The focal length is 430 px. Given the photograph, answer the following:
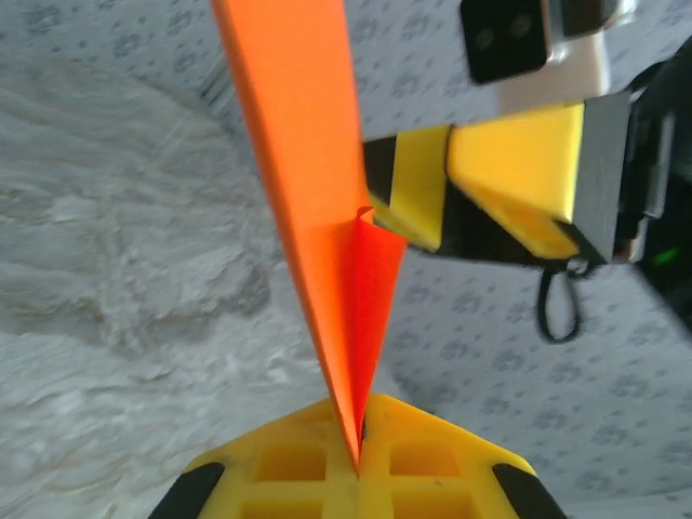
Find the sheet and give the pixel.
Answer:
(314,162)

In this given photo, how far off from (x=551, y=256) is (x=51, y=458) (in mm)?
360

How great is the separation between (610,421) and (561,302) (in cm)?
20.5

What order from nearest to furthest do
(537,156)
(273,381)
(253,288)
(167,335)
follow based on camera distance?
(537,156), (167,335), (273,381), (253,288)

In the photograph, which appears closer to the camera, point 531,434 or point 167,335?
point 167,335

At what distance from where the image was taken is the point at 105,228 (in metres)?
0.454

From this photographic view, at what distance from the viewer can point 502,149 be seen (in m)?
0.121

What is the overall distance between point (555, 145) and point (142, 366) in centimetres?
40.0

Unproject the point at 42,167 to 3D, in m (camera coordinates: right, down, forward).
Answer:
(-0.321, -0.097, 0.437)

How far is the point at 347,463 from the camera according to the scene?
2.45 inches

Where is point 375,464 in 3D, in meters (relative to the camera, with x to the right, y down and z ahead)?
(0.004, 0.030, 0.062)

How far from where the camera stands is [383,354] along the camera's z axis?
0.778 m

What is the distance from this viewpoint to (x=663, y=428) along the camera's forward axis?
2.027ft

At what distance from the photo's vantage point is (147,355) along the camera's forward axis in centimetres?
40.9

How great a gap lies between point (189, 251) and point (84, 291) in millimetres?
148

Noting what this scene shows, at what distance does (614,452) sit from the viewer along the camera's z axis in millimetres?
649

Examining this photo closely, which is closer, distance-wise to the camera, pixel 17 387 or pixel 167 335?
pixel 17 387

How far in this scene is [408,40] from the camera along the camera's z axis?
66.5 centimetres
